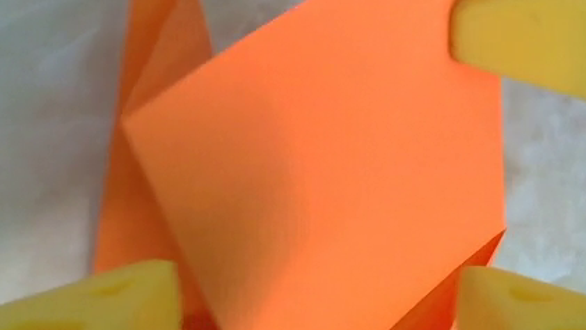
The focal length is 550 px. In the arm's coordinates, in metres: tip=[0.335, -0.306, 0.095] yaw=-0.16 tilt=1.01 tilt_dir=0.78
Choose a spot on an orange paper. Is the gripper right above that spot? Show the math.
Orange paper: at (315, 176)
Spot straight below the gripper: (240, 285)
Gap right in the image ≈ 0.011 m
Gap up in the image ≈ 0.022 m
Image right, in the arm's axes = (cos(yaw), sin(yaw)) = (cos(-0.16), sin(-0.16)) = (0.987, -0.159)
Image up, in the arm's axes = (-sin(yaw), cos(yaw)) = (0.159, 0.987)
Move = gap right × image right + gap up × image up = 0.011 × (0.987, -0.159) + 0.022 × (0.159, 0.987) = (0.014, 0.020) m
Goal = tip + move = (0.335, -0.306) + (0.014, 0.020) = (0.349, -0.286) m
Length of the move = √(0.014² + 0.020²) = 0.024 m
Lined up (within 0.02 m)? 0.024 ≥ 0.02, so no
